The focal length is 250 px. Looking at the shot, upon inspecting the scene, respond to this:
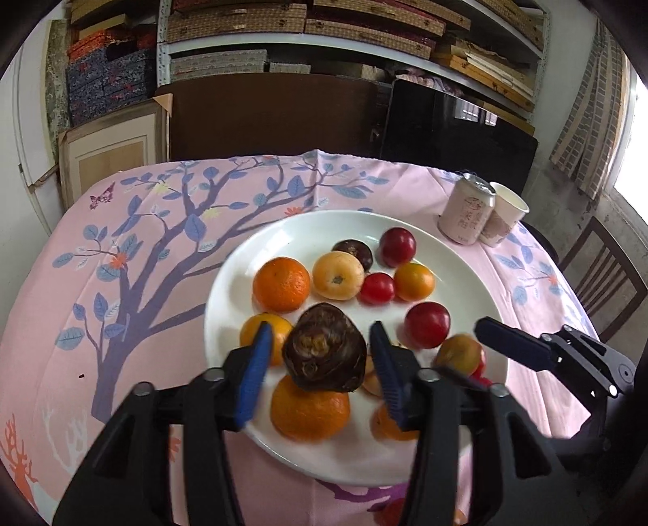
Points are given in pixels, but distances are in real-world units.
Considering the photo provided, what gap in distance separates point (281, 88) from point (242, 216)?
755mm

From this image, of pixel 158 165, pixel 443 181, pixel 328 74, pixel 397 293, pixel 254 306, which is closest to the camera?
pixel 254 306

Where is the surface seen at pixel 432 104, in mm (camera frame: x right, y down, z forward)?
(444, -641, 761)

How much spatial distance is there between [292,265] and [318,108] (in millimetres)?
877

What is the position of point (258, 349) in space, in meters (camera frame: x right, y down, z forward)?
(-0.026, 0.034, 0.097)

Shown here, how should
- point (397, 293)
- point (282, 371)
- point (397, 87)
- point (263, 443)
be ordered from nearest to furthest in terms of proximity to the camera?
point (263, 443) < point (282, 371) < point (397, 293) < point (397, 87)

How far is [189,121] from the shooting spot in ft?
2.461

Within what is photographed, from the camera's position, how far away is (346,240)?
24.5 cm

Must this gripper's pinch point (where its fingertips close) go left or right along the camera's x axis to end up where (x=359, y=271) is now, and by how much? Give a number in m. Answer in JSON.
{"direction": "right", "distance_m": 0.032}

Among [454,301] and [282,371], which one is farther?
[454,301]

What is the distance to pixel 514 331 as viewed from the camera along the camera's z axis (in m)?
0.105

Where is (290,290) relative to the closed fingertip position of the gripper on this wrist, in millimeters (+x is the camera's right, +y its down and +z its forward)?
(-21, -17, 50)

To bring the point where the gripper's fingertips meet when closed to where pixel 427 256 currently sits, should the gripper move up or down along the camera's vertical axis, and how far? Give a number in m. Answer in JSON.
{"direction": "up", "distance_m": 0.046}

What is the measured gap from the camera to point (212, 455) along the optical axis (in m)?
0.043

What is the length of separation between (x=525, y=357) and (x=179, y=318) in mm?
252

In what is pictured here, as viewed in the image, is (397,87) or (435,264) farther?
(397,87)

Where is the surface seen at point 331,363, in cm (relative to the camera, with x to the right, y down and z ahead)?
(0.5, 4.2, 10.3)

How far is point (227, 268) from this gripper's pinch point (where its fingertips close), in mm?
100

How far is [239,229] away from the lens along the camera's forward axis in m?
0.277

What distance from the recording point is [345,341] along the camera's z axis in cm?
10.9

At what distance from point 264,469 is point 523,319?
1.030 feet

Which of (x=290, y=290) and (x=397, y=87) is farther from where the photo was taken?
(x=397, y=87)

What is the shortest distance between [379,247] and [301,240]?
0.281 feet

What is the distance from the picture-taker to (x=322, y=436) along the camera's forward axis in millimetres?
115

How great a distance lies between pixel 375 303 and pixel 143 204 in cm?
33.5

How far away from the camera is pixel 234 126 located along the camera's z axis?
81.2 centimetres

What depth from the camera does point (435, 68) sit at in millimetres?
745
